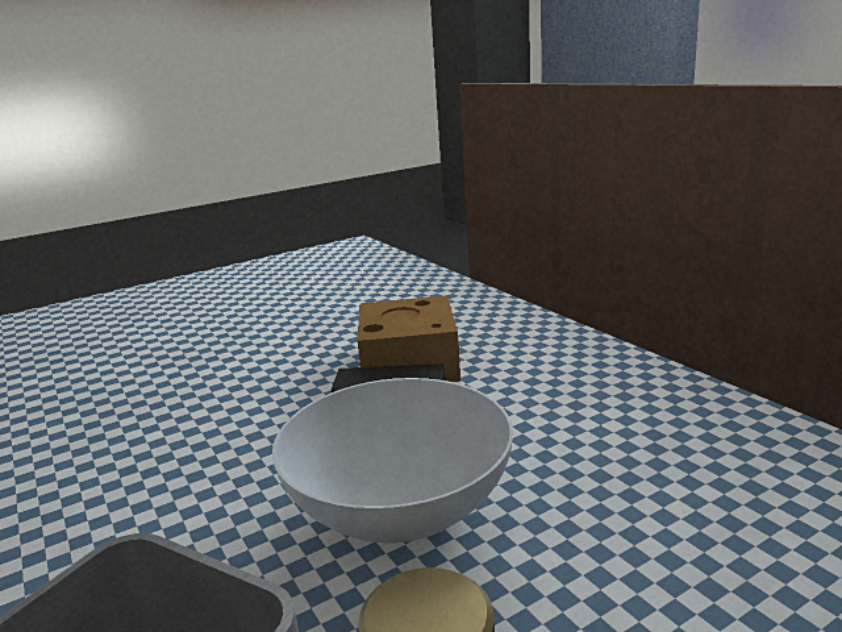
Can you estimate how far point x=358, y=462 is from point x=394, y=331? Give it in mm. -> 203
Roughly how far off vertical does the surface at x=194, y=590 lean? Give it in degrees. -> 0
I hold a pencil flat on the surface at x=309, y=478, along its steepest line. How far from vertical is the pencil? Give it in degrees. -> 41
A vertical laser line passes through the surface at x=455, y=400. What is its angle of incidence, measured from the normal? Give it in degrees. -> 73
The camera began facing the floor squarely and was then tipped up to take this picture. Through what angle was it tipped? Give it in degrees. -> 68
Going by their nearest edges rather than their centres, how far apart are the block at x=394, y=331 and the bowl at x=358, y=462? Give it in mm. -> 131
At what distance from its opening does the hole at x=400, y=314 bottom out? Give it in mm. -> 4
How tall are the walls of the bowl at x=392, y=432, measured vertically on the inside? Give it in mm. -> 71
